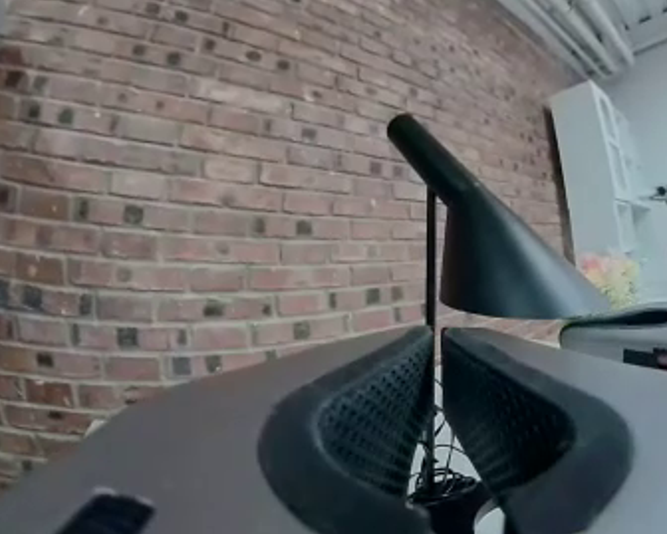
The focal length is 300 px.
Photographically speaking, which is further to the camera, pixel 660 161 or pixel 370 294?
pixel 660 161

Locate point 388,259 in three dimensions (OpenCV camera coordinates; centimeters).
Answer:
(14.7, -1.9, 82.8)

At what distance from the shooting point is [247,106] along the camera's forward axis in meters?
0.66

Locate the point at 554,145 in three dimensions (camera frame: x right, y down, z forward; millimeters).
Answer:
(1202, -628, 1247)

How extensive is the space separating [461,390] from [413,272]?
2.591 ft

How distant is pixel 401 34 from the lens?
0.82 metres

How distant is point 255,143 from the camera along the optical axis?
675mm

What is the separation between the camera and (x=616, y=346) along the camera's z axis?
144mm

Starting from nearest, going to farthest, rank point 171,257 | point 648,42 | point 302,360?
point 302,360
point 171,257
point 648,42

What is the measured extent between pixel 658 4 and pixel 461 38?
2.16 metres

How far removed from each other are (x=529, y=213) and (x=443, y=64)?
0.76 metres

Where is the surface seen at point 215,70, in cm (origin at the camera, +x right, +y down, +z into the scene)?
(-30.6, -43.1, 62.0)

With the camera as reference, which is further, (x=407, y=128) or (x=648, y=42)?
(x=648, y=42)

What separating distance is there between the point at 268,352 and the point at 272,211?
31.3 centimetres

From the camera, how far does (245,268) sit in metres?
0.69

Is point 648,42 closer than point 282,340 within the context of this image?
No

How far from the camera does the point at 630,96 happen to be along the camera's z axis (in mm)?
1350

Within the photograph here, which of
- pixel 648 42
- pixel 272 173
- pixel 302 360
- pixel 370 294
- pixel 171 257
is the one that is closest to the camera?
pixel 302 360

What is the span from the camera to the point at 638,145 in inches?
54.95

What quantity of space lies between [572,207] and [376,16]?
49.83 inches

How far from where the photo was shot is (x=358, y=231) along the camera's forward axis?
79.0cm

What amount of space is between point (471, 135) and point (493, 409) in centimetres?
113.3

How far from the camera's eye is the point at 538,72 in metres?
1.24
